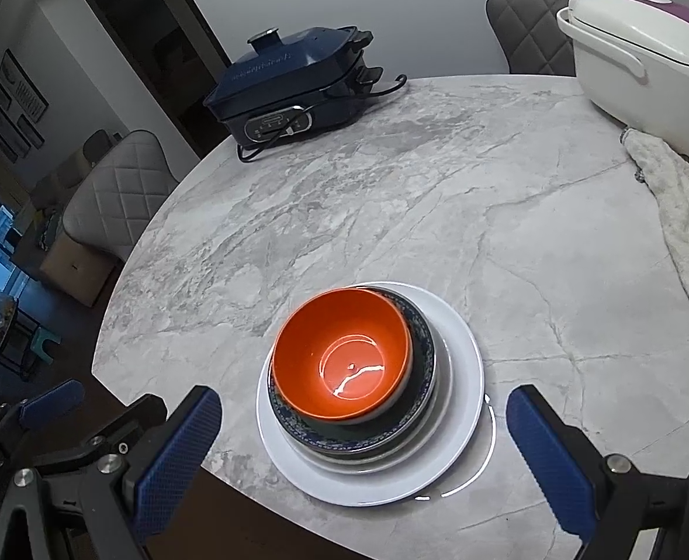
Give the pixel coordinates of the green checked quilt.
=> no green checked quilt in this image
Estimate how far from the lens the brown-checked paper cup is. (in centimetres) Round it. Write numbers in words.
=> no brown-checked paper cup in view
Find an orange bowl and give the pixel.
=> (344,355)
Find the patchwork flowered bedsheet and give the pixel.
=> not in frame
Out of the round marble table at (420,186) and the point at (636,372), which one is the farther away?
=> the round marble table at (420,186)
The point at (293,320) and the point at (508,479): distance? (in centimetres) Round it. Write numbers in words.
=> twenty-two centimetres
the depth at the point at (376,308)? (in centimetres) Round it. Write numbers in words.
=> twenty-nine centimetres
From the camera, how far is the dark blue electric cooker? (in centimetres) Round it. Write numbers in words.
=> fifty-five centimetres
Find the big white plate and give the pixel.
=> (464,384)
